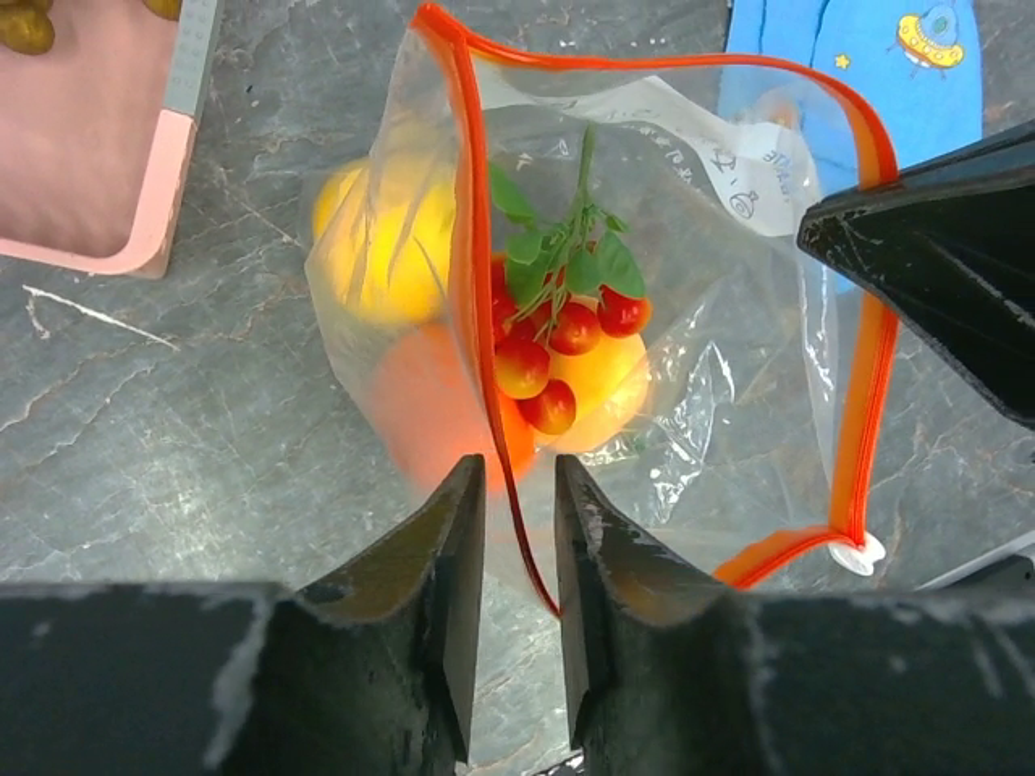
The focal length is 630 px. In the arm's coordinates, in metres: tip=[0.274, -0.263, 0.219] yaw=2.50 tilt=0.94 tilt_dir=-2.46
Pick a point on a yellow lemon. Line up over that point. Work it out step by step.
Yellow lemon: at (608, 379)
Where the gripper would land: (405, 432)
Error right in the image ≈ 0.087 m
Error up in the image ≈ 0.026 m
Image right, in the arm's axes = (cos(yaw), sin(yaw)) = (cos(2.50), sin(2.50)) = (-0.801, 0.598)
Image up, in the arm's axes = (-sin(yaw), cos(yaw)) = (-0.598, -0.801)
Move = error right · image right + error up · image up = 0.087 · (-0.801, 0.598) + 0.026 · (-0.598, -0.801) = (-0.085, 0.031) m
New position = tip + move = (0.274, -0.263) + (-0.085, 0.031) = (0.189, -0.232) m
Length of the move = √((-0.085)² + 0.031²) = 0.090 m
Lined up already (within 0.02 m)? 0.090 ≥ 0.02, so no
